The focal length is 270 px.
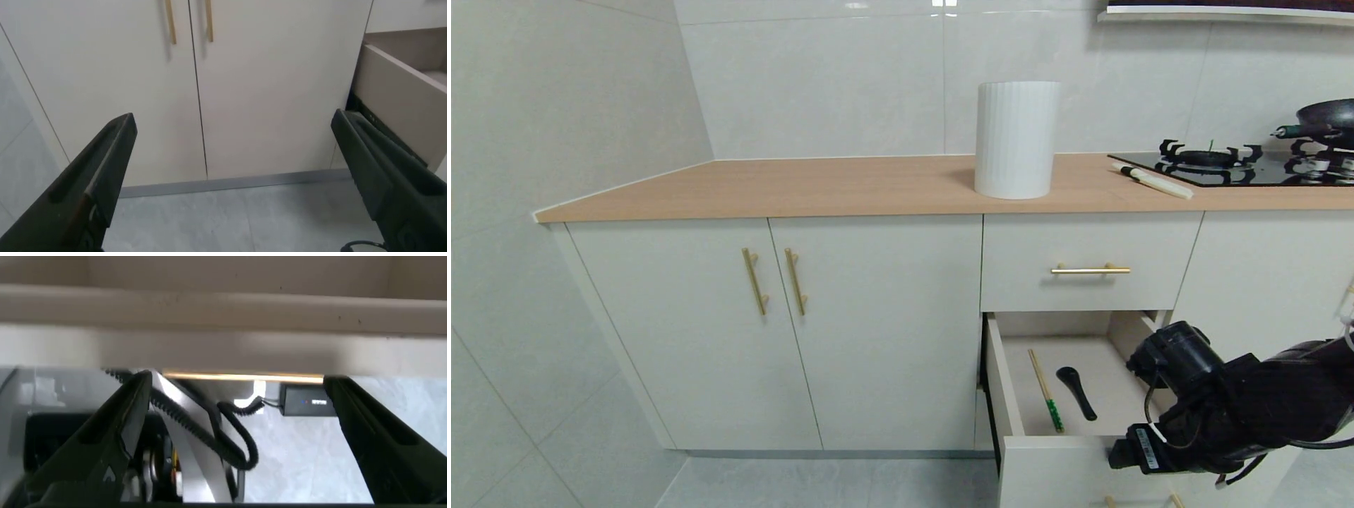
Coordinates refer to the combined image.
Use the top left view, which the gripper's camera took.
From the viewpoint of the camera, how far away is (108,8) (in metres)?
0.548

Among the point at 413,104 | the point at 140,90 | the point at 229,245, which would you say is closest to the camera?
the point at 413,104

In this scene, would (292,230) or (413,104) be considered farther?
(292,230)

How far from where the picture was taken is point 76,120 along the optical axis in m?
0.687

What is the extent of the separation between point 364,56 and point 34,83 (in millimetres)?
814

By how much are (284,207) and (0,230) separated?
77.8 cm

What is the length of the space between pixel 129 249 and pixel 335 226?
2.177ft

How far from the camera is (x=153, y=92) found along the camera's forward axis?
0.671 metres

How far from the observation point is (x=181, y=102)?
2.303 feet

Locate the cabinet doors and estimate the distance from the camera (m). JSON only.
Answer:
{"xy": [188, 72], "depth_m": 0.655}

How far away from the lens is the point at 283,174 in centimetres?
95.7

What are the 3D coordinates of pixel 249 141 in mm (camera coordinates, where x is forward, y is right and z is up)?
(804, 78, -47)

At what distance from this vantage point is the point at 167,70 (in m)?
0.645

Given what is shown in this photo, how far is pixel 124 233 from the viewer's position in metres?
0.846

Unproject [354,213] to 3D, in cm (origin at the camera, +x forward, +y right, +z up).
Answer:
(89.7, 44.3, -29.5)

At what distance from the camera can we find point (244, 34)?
2.028ft

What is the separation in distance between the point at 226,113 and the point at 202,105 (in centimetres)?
7.1

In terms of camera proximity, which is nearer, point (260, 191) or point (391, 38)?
point (391, 38)
